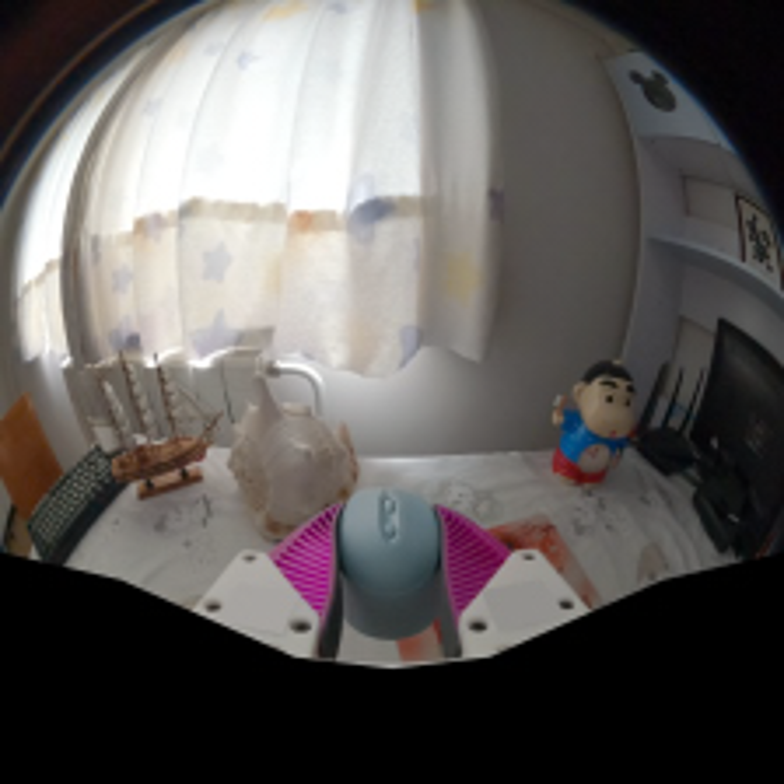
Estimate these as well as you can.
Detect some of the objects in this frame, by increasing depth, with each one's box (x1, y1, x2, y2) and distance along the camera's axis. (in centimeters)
wooden model ship: [98, 354, 220, 497], 33.9 cm
cartoon boy figurine: [553, 360, 634, 483], 40.5 cm

